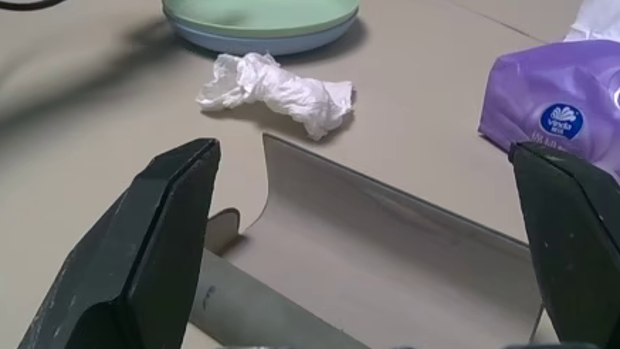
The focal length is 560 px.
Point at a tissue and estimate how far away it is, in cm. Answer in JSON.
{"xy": [246, 78], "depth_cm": 39.1}
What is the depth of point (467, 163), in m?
0.365
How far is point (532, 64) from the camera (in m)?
0.352
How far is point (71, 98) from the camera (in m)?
0.420
